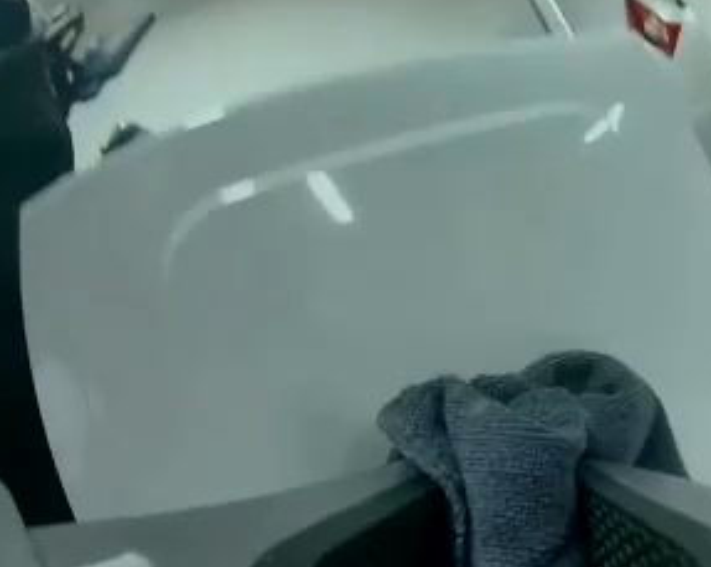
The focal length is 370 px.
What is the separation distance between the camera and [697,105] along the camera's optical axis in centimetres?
42.5

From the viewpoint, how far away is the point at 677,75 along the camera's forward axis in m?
0.44

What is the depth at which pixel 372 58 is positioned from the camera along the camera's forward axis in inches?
46.49

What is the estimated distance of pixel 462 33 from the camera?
115.8cm

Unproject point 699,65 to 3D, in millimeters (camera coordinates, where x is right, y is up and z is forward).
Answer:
(607, 445, 447)

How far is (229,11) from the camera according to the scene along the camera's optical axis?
133.3cm

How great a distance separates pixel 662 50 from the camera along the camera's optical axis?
0.44m

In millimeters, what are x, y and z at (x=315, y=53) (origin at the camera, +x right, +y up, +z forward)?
(-179, 756, 1219)

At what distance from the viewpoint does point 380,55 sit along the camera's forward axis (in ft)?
3.87

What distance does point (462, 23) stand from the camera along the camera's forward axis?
1.17 m

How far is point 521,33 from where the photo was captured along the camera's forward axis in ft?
1.82
